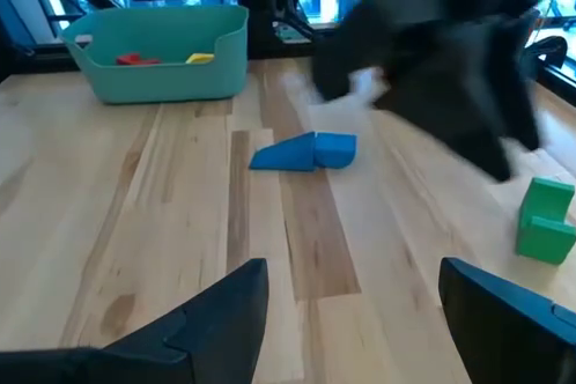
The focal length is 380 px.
Picture this frame reflected across its horizontal center line. On which side of the blue block @ [334, 144], right or left, does the green block @ [545, 236] land? Answer in JSON.
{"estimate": "right"}

If this image were mirrored left-to-right, would the blue block @ [334, 144] then be to the left or right of the green block @ [545, 236]? Answer in JSON.
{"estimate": "right"}

